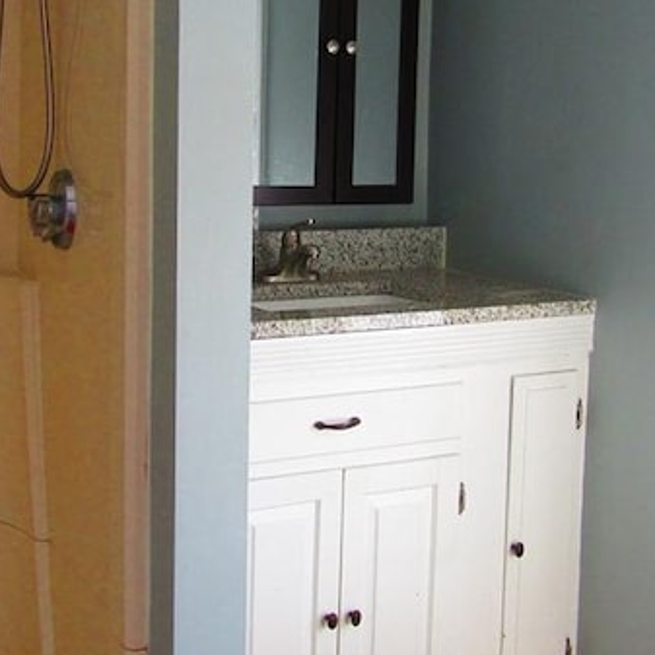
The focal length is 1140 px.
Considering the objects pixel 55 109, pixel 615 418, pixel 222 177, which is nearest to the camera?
pixel 222 177

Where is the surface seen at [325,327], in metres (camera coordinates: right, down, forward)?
(0.00, 0.00, 2.04)

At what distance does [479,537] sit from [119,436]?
910mm

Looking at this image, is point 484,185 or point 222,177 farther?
point 484,185

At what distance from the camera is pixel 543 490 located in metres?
2.39

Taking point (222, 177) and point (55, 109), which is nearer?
point (222, 177)

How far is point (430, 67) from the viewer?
2.85 metres

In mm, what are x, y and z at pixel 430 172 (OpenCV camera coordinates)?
(258, -392, 2882)

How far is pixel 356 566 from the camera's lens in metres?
2.16

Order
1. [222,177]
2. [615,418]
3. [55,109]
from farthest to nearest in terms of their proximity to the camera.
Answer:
[615,418], [55,109], [222,177]

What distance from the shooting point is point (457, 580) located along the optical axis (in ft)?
7.52

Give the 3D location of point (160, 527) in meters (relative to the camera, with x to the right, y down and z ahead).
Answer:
(-0.24, 0.28, 1.62)

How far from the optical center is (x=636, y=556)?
7.67ft

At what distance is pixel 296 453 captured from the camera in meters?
2.06

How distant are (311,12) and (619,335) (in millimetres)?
985

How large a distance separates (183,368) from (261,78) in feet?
3.82

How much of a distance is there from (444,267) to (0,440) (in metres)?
1.21

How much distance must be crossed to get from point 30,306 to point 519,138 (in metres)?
1.17

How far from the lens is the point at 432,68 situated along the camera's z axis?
285 cm

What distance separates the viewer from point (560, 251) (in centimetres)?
249

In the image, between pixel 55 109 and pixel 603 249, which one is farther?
pixel 603 249

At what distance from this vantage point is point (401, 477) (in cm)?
219

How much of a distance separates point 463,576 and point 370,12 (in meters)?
1.30
